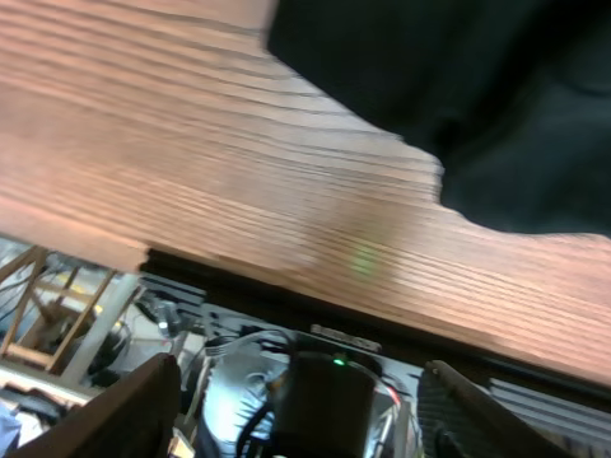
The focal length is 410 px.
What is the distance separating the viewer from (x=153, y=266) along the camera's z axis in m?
0.30

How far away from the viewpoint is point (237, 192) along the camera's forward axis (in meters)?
0.22

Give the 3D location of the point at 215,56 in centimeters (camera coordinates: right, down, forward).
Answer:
(-3.4, -6.5, 15.6)

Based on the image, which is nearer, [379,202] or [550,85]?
[550,85]

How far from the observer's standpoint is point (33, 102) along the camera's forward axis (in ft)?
0.68

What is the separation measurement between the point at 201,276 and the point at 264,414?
0.10 meters

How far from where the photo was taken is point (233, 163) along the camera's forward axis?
0.20 metres

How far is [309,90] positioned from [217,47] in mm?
38

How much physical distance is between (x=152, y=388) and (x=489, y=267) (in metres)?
0.18

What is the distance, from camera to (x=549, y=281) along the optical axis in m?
0.21

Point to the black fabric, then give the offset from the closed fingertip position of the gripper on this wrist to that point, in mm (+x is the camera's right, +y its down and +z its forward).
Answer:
[531, 103], offset (73, -74, 35)

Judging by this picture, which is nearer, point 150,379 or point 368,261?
point 150,379

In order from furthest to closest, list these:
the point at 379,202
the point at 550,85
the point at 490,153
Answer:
the point at 379,202 → the point at 490,153 → the point at 550,85

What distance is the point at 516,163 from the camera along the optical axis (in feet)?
0.48

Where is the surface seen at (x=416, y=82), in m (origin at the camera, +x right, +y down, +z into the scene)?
(0.037, -0.048, 0.136)

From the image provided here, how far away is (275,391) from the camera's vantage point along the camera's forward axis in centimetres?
26.5

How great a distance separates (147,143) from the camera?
0.21m

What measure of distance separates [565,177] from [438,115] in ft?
0.18
